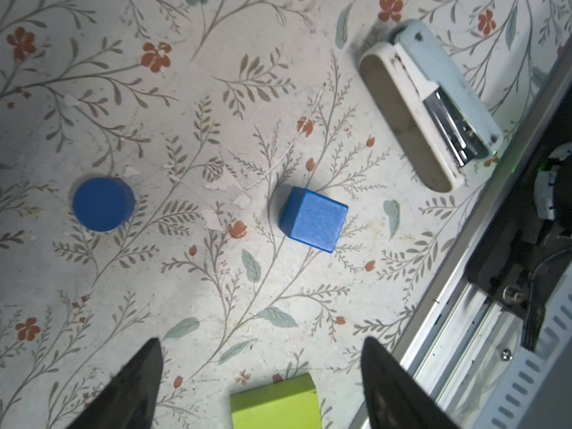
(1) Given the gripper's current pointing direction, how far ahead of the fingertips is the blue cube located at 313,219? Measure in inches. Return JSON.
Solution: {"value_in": 3.2}
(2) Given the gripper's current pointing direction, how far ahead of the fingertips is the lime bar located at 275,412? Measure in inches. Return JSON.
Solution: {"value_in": 1.8}
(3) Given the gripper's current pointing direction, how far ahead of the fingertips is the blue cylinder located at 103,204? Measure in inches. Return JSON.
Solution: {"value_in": 3.2}
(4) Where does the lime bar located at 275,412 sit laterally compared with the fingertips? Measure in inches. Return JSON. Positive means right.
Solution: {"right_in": 0.4}
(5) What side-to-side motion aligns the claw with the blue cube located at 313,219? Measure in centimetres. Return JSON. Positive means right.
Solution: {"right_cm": 3.3}
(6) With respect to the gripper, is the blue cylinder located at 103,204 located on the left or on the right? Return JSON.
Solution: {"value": "left"}
